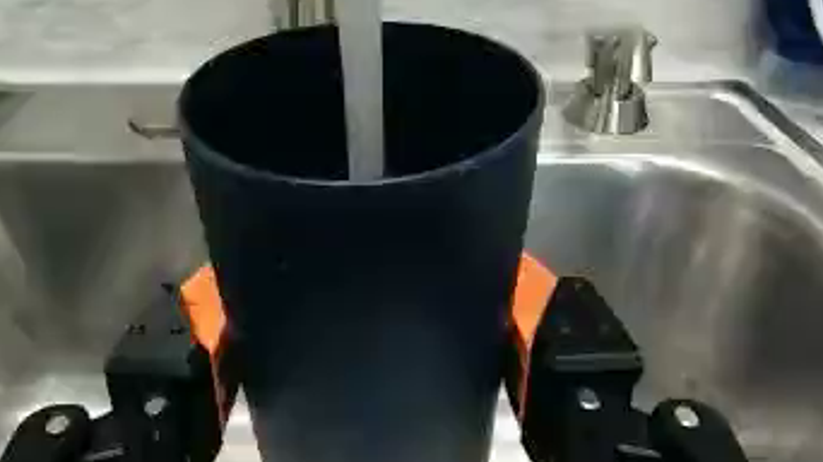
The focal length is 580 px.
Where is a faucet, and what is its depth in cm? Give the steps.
Position in the image: (610, 102)
Endpoints: (603, 130), (615, 30)
Size in the image = sqrt((615 - 603)^2 + (130 - 30)^2) = 101 px
Physical size ≈ 6.3 cm
Distance from the camera = focal length * physical size / size in the image = 580 * 6.3 / 101 = 36.2 cm
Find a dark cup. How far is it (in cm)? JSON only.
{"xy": [369, 289], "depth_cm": 9.4}
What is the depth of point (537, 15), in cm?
42.9
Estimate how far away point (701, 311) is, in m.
0.33
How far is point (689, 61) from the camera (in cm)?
44.0
